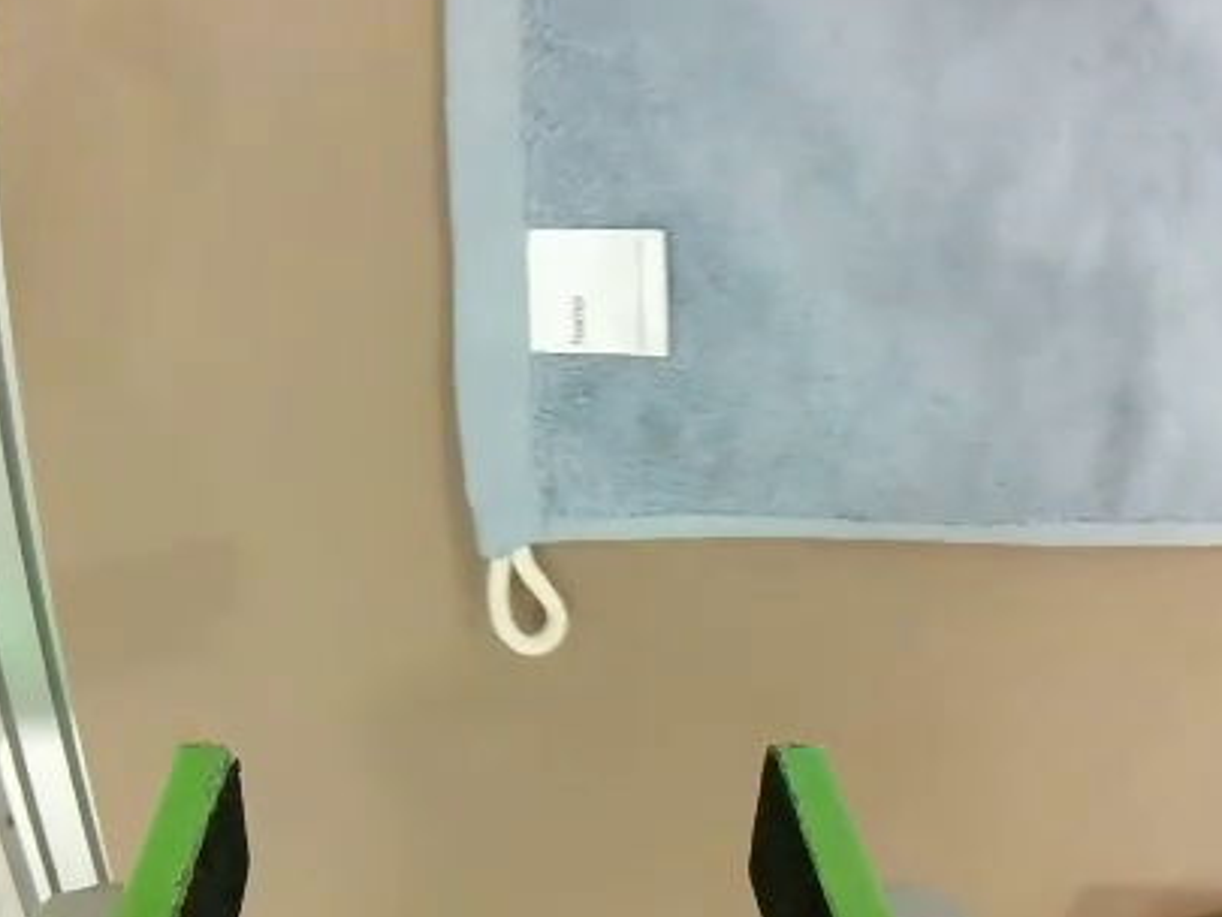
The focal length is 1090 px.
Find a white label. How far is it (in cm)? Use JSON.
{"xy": [598, 294], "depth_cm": 26.4}
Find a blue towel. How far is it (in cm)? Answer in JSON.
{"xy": [945, 122], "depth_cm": 24.2}
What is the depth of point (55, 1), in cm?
24.3
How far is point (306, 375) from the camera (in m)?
0.276
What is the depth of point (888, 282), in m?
0.258
